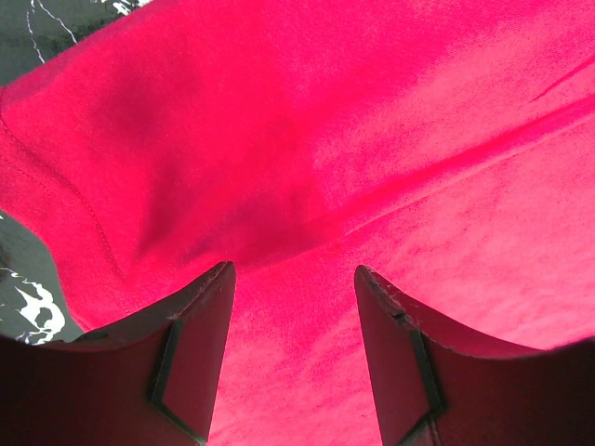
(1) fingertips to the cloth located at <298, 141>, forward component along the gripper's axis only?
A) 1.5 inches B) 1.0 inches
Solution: A
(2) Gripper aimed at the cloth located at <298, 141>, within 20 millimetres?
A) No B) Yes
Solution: A
